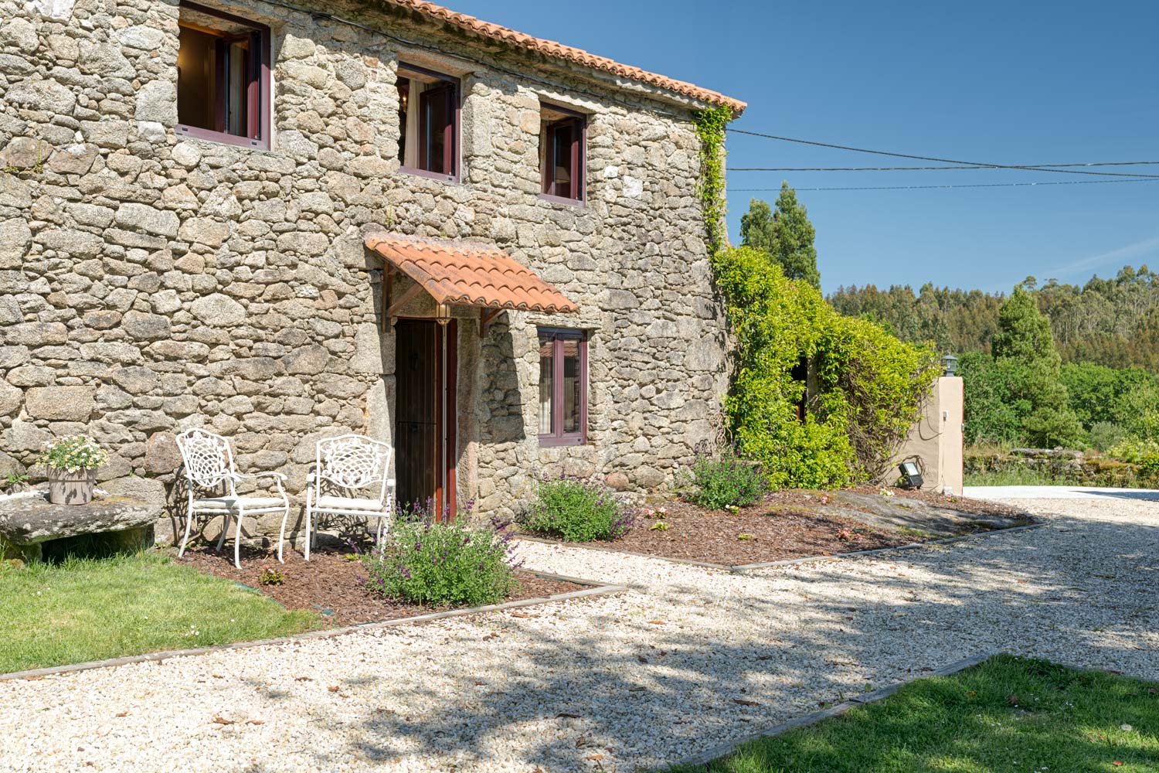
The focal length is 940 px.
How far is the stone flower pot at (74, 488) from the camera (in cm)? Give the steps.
Edges: (48, 481), (95, 481)
Actual size: about 33.2 cm
Apparent size = 95 - 48 = 47 px
Distance = focal length * actual size / apparent size = 940 * 33.2 / 47 = 664.0 cm
